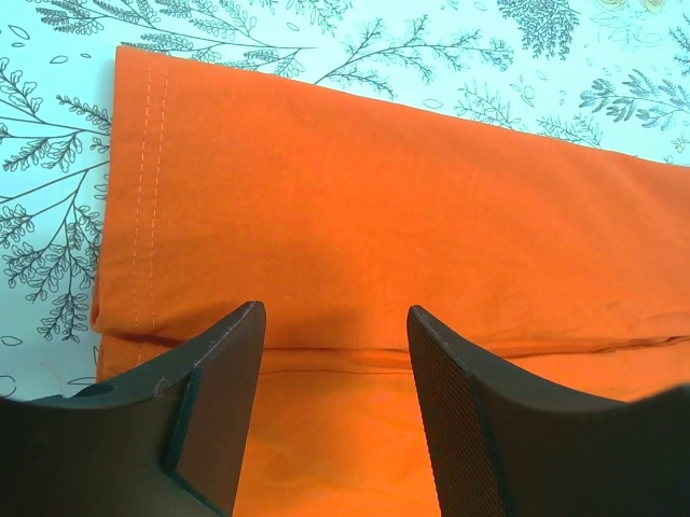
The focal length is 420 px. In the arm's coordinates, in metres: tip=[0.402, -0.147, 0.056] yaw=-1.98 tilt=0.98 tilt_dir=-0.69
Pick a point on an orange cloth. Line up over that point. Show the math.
Orange cloth: pixel (331, 207)
Spot straight below the gripper: (306, 308)
Gap right in the image ≈ 0.012 m
Gap up in the image ≈ 0.043 m
Image right, in the arm's axes = (cos(yaw), sin(yaw)) = (cos(-1.98), sin(-1.98)) = (-0.398, -0.917)
Image up, in the arm's axes = (-sin(yaw), cos(yaw)) = (0.917, -0.398)
Move = gap right * image right + gap up * image up = 0.012 * (-0.398, -0.917) + 0.043 * (0.917, -0.398) = (0.035, -0.028) m
Target = tip + move = (0.402, -0.147) + (0.035, -0.028) = (0.437, -0.175) m
Length of the move = sqrt(0.035^2 + (-0.028)^2) = 0.045 m
Already lined up (within 0.02 m)? 0.045 >= 0.02, so no
